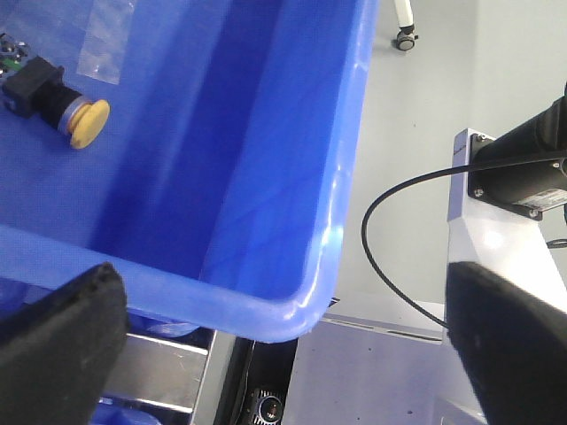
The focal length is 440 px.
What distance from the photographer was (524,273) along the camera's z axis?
1.564 ft

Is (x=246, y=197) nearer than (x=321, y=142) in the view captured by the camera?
No

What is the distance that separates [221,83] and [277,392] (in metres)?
0.693

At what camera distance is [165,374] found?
0.899 ft

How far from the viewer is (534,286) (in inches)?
18.80

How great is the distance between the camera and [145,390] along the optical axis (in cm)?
26.8

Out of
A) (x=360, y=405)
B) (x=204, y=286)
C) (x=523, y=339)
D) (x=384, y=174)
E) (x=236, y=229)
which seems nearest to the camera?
(x=523, y=339)

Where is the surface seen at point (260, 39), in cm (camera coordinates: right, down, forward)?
(-2.1, -14.5, 40.8)

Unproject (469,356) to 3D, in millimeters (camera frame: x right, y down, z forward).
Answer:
(40, 35, 96)

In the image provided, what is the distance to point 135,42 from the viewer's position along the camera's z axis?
0.345 metres

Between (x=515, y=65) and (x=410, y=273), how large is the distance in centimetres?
101.4

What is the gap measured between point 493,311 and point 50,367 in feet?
0.269

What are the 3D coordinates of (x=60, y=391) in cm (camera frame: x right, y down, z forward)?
(-3.9, 3.4, 7.7)

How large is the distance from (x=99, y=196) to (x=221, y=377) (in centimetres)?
75.9

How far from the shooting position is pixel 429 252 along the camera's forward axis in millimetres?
1292

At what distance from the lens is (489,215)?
0.464 m

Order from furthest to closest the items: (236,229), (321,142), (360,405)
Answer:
(360,405) → (236,229) → (321,142)

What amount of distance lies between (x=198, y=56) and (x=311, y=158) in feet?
0.662

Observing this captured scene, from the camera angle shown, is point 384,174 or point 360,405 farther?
point 384,174

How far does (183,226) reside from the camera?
32.5 cm

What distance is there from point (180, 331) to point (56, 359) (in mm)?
212

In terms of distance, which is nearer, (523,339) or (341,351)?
(523,339)

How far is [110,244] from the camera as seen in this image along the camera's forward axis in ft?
0.975
